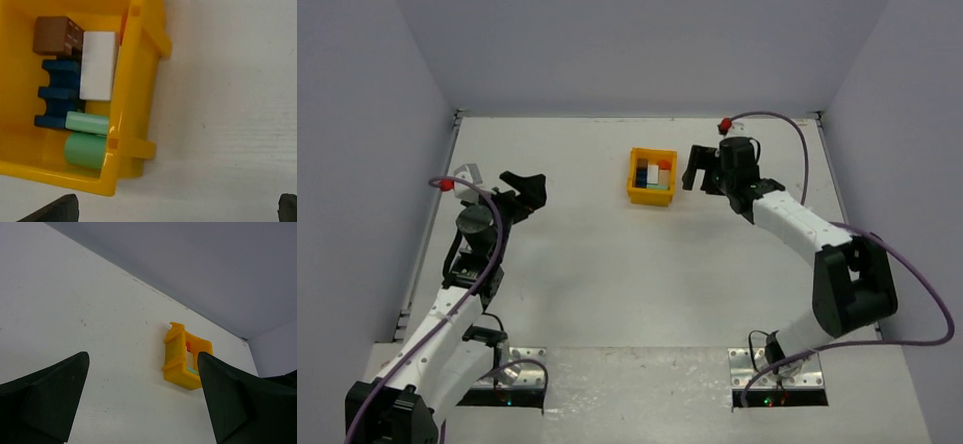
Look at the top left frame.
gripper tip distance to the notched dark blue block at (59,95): 182 millimeters
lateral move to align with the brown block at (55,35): 103 millimeters left
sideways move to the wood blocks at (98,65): 73 millimeters left
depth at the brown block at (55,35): 272 millimeters
